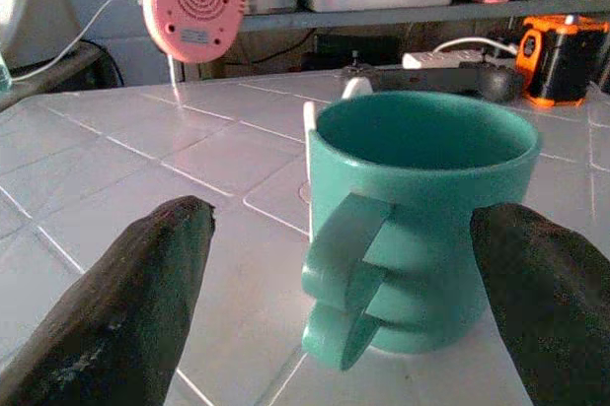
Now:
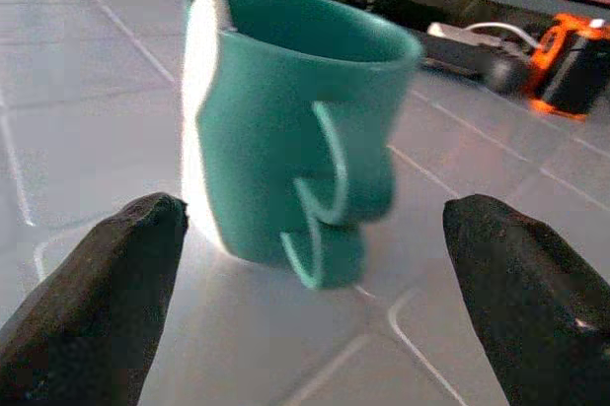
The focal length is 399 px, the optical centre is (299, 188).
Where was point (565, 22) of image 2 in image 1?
[535, 24]
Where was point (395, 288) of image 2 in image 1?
hidden
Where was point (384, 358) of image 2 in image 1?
out of view
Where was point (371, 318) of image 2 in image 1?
hidden
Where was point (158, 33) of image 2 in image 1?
[178, 150]
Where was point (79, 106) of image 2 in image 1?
hidden
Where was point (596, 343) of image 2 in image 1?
on the gripper
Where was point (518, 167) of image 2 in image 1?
[574, 171]
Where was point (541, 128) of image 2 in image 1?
[559, 125]
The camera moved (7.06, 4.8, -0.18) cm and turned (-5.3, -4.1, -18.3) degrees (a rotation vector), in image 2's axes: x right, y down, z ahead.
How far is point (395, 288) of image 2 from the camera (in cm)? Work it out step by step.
In image 1: hidden, so can't triangulate
Estimated depth ≈ 17.5 cm
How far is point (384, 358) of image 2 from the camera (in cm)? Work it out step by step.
In image 1: out of view, so can't triangulate
Estimated depth ≈ 14.8 cm
